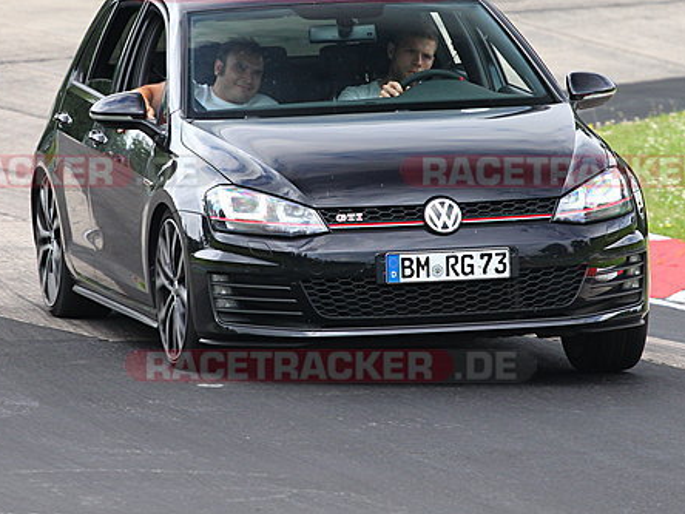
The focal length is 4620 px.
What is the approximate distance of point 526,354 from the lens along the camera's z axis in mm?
19258

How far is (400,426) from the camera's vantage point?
16.0m

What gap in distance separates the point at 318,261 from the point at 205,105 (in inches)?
83.2

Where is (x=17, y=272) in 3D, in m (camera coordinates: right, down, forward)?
(-1.67, 0.08, 23.70)

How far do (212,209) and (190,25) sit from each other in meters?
2.42

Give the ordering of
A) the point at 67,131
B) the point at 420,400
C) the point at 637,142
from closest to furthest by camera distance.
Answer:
the point at 420,400
the point at 67,131
the point at 637,142

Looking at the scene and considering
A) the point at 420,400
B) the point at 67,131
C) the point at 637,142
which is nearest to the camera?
the point at 420,400

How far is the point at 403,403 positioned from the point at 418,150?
115 centimetres

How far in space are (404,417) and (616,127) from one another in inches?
638

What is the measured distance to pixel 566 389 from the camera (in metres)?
17.6

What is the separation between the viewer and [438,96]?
1920 centimetres

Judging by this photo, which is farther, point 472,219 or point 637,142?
point 637,142

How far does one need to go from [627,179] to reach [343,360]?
1354mm

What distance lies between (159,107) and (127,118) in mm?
592

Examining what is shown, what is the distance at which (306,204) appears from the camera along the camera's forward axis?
669 inches

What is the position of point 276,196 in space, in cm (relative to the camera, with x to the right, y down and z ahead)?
(-24, -22, 1712)

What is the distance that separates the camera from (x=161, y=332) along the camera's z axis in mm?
18501

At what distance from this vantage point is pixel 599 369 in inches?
726

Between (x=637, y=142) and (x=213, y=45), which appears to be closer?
(x=213, y=45)

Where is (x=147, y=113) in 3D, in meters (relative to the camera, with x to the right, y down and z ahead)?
(-0.81, -0.59, 19.13)

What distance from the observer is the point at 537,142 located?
1789 cm

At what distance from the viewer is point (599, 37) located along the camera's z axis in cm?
4071
